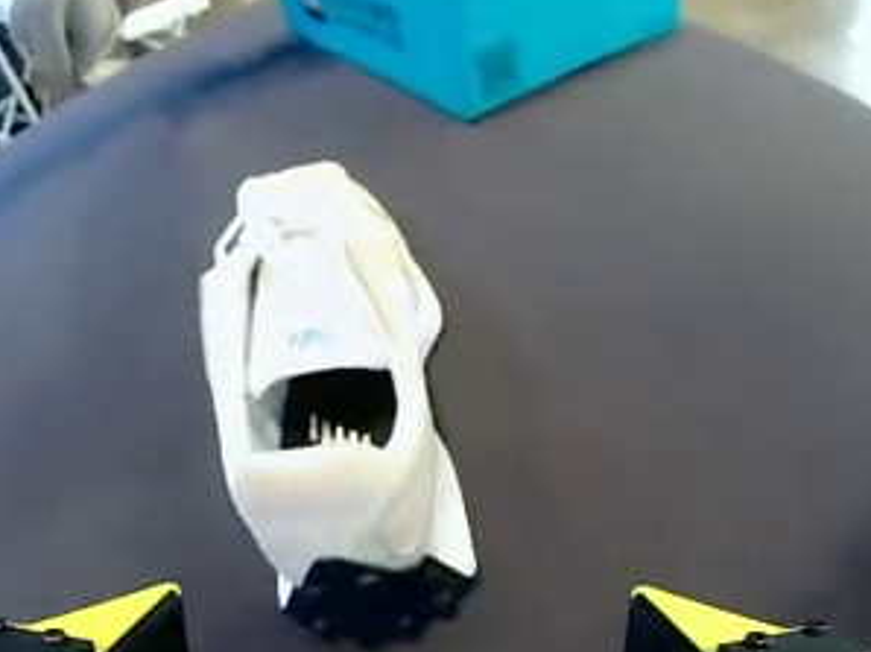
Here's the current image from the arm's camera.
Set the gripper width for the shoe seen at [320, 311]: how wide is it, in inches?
3.3
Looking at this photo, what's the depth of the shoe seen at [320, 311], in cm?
26.4
